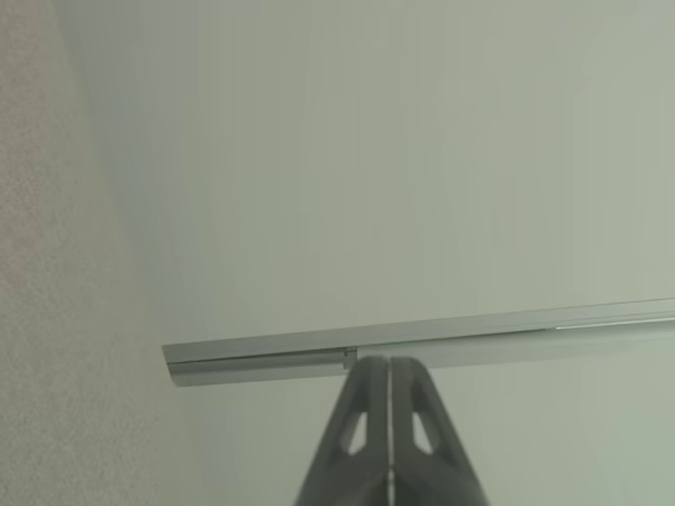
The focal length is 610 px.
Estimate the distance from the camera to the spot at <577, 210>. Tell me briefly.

The depth is 68.8 cm.

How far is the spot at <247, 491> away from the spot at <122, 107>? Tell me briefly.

My estimate is 51.5 cm.

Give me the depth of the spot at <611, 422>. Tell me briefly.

I'd estimate 79.6 cm.

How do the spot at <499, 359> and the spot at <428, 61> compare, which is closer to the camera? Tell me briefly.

Looks like the spot at <428, 61>.

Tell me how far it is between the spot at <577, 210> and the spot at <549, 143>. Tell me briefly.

It comes to 8.7 cm.

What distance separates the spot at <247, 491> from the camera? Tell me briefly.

It's roughly 83.1 cm from the lens.

